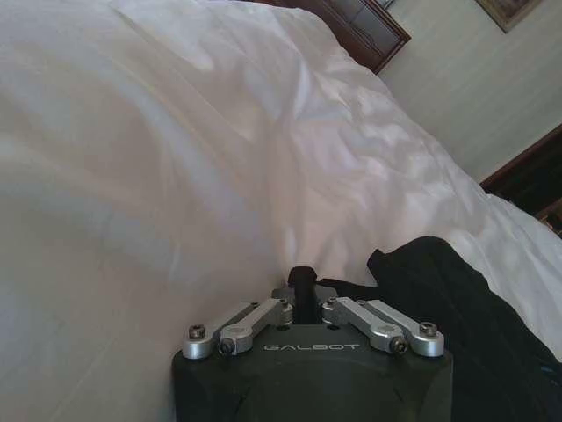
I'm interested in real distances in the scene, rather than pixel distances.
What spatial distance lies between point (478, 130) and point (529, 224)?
217.2 cm

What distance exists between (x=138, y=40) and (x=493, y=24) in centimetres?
338.7

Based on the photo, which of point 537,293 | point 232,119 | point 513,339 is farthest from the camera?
point 537,293

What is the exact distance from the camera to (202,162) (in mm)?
146

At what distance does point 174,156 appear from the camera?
0.131m

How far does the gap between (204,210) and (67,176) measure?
6.2 centimetres

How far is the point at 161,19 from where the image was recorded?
8.55 inches

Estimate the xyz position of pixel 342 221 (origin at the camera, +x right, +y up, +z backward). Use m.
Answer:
(0.050, -0.005, -0.293)

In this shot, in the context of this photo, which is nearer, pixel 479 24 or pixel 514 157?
pixel 479 24

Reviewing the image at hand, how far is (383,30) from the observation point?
7.979ft

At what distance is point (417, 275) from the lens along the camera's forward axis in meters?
0.273

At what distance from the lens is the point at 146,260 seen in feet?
0.346

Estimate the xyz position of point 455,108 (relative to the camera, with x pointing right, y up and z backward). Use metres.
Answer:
(1.531, 0.948, -3.049)

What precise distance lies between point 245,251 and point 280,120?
0.198 metres

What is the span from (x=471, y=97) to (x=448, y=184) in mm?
2822

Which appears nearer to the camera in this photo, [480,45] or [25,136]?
[25,136]

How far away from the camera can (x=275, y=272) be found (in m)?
0.188

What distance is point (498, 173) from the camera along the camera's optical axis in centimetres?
317.8

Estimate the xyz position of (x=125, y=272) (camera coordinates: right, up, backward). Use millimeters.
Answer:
(-44, -16, -96)

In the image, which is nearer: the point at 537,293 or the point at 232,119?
the point at 232,119

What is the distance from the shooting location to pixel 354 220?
0.314m

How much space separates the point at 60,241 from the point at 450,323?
0.817ft

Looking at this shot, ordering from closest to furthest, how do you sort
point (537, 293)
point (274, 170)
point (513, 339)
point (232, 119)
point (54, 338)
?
point (54, 338) < point (232, 119) < point (274, 170) < point (513, 339) < point (537, 293)
